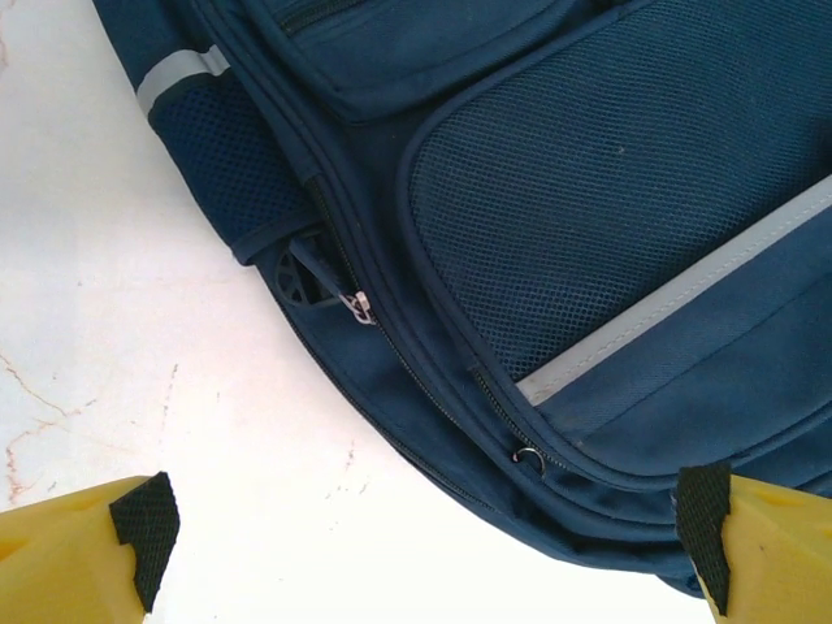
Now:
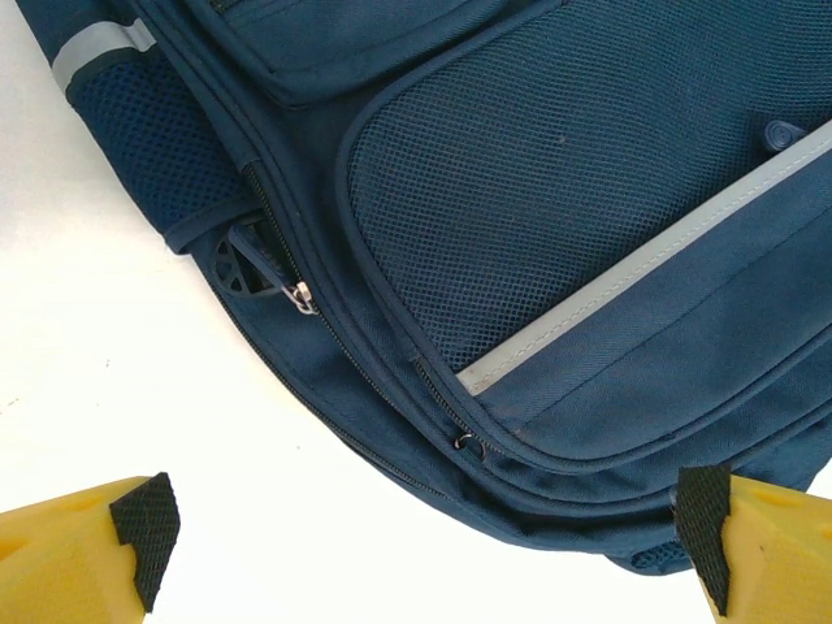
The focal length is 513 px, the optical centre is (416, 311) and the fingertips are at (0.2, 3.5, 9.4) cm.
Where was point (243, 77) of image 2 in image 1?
[309, 96]
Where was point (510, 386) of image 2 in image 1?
[572, 397]
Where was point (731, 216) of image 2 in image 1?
[802, 225]
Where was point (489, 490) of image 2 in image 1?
[545, 507]
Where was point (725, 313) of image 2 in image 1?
[799, 326]
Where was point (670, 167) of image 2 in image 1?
[734, 176]
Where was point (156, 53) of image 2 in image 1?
[229, 77]
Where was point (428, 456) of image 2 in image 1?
[482, 470]
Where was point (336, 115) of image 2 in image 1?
[396, 130]
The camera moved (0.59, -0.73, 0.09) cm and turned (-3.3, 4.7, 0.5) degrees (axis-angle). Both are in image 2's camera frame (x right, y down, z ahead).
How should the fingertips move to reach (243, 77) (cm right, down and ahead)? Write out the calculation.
Same point in image 1: (309, 96)
Lens distortion: small, but the parallax is too slight for a reliable depth
Depth by eye ≈ 18.7 cm
Right of the camera = (x - centre x) · depth / focal length = (243 - 416) · 18.7 / 513 = -6.3 cm
Down from the camera = (y - centre y) · depth / focal length = (77 - 311) · 18.7 / 513 = -8.5 cm
Offset = (right, down, depth) - fingertips = (-6.3, -8.5, 18.7) - (0.2, 3.5, 9.4) = (-6.5, -12.0, 9.3) cm
Between the fingers? no
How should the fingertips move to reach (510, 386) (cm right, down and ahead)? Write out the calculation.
Same point in image 1: (572, 397)
Lens distortion: small
Without the rotation = (572, 397) rotated by (3.3, -4.7, -0.5) degrees = (527, 364)
Parallax in y = 364 - 386 = -22 px
Pixels from centre = 364 - 311 = 53 px
Depth = (focal length · move down - pixels from centre · move ahead) / parallax = (513 · (-0.73) - 53 · 0.09) / (-22) = (-374.49 - 4.77) / (-22) = -379.26 / (-22) = 17.2 cm
Right of the camera = (x - centre x) · depth / focal length = (510 - 416) · 17.2 / 513 = 3.2 cm
Down from the camera = (y - centre y) · depth / focal length = (386 - 311) · 17.2 / 513 = 2.5 cm
Offset = (right, down, depth) - fingertips = (3.2, 2.5, 17.2) - (0.2, 3.5, 9.4) = (3.0, -1.0, 7.8) cm
Between the fingers? no
